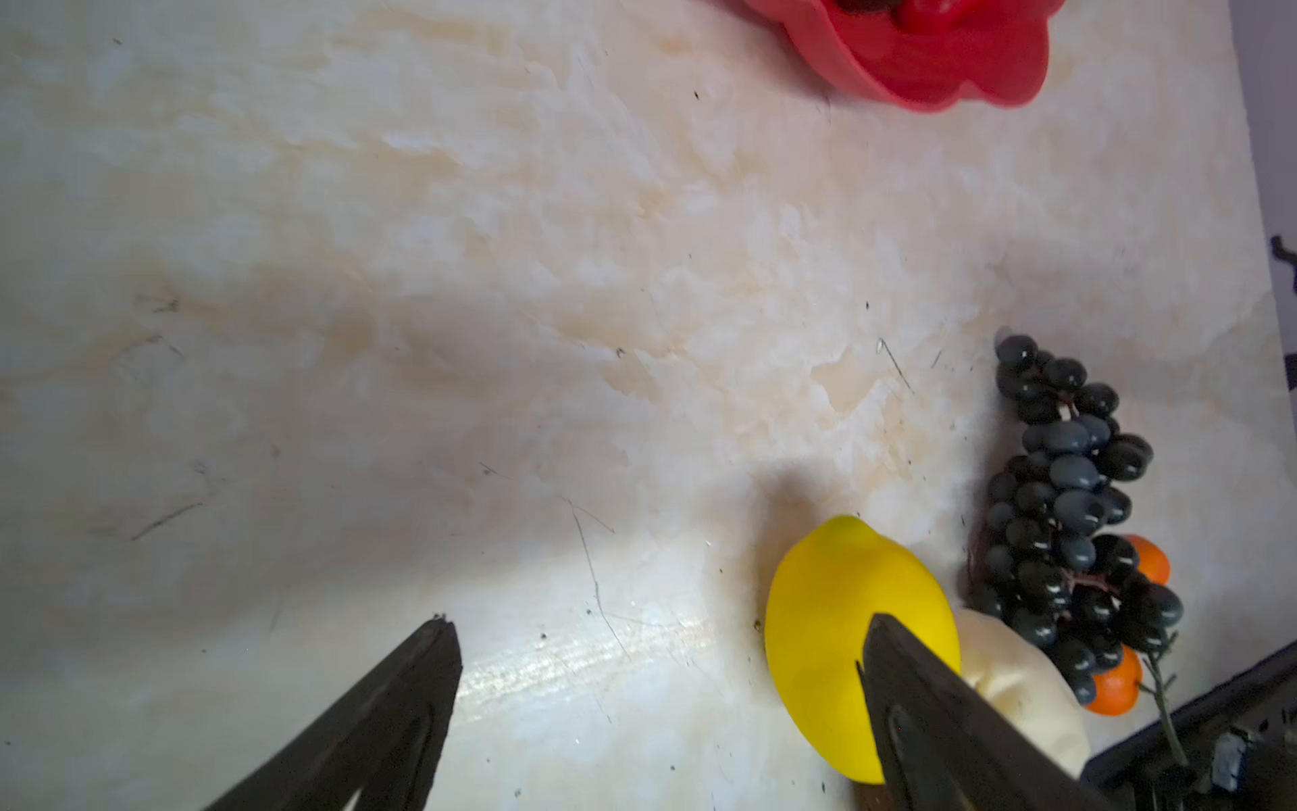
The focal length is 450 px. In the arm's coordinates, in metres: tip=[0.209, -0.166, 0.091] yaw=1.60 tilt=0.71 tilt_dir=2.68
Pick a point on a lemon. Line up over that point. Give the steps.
Lemon: at (827, 631)
Going straight down, the gripper lands at: (573, 565)
Gap right in the image ≈ 0.079 m
Gap up in the image ≈ -0.018 m
Image right, in the arm's axes = (cos(yaw), sin(yaw)) = (cos(1.60), sin(1.60)) = (-0.029, 1.000)
Image up, in the arm's axes = (-sin(yaw), cos(yaw)) = (-1.000, -0.029)
Move = gap right × image right + gap up × image up = 0.079 × (-0.029, 1.000) + (-0.018) × (-1.000, -0.029) = (0.016, 0.080) m
Target = tip + move = (0.209, -0.166) + (0.016, 0.080) = (0.225, -0.086) m
Length of the move = √(0.016² + 0.080²) = 0.082 m
Lined up before the move (within 0.02 m)? 0.082 ≥ 0.02, so no
